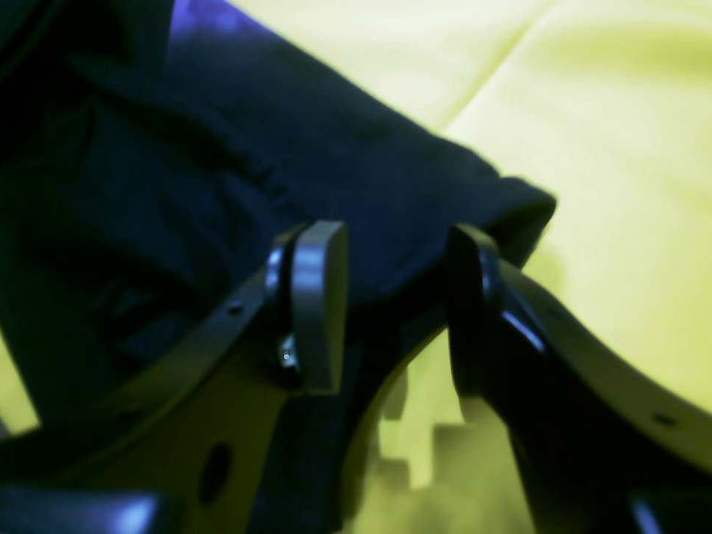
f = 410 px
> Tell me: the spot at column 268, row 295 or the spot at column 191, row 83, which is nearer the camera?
The spot at column 268, row 295
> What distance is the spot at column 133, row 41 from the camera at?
26.6 cm
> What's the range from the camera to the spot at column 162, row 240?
20.7 cm
